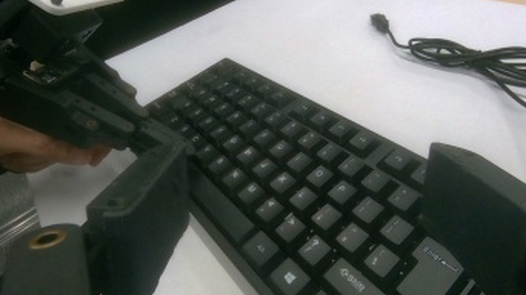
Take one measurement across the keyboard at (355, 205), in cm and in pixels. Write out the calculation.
True span ~ 12.5 cm
Endpoints: (257, 289), (416, 154)
Span in pixels = sqrt((416 - 257)**2 + (289 - 154)**2) = 209 px
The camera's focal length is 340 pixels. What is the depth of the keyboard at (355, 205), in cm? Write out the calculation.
Depth = focal length * true span / span in pixels = 340 * 12.5 / 209 = 20.3 cm
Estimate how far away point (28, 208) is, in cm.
116.4
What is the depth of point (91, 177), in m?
0.282
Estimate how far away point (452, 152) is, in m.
0.086
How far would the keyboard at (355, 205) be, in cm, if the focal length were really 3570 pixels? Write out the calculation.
Depth = focal length * true span / span in pixels = 3570 * 12.5 / 209 = 213.5 cm
